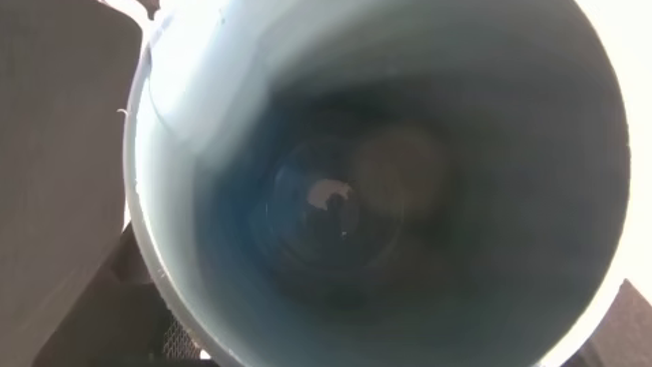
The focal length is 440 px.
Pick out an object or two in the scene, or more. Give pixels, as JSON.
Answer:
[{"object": "mint-teal cup", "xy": [378, 176]}]

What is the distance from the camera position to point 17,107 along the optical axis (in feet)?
0.864

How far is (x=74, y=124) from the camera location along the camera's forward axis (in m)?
0.305

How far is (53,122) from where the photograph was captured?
0.293 metres

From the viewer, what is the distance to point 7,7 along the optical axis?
22.6 centimetres

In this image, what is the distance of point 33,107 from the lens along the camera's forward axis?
274 millimetres

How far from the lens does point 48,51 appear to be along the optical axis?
10.49 inches

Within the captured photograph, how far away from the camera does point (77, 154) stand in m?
0.315

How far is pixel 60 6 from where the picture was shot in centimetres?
26.0
